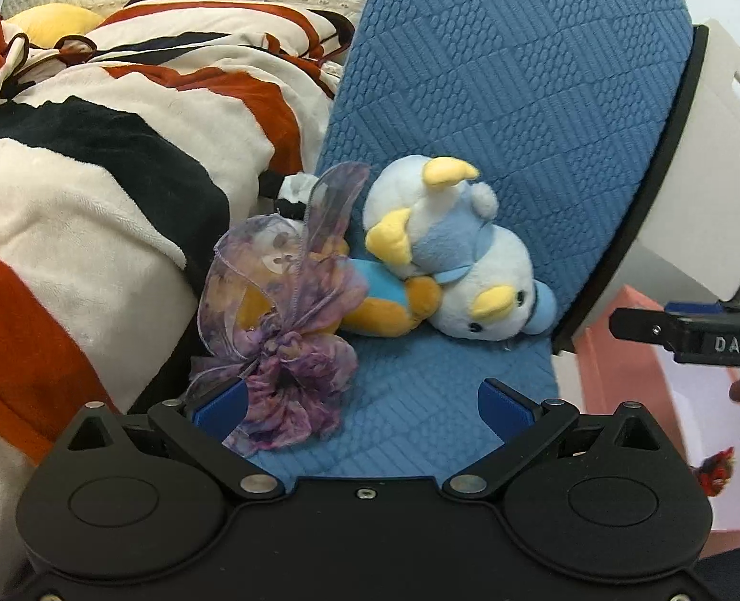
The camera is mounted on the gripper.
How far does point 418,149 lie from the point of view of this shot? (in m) Close to 0.372 metres.
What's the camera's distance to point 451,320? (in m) Approximately 0.382 metres.
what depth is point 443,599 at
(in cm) Maybe 3.6 centimetres.
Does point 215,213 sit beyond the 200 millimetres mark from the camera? yes
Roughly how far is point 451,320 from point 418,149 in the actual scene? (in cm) That's roughly 19.2 centimetres.
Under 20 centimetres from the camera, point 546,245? no
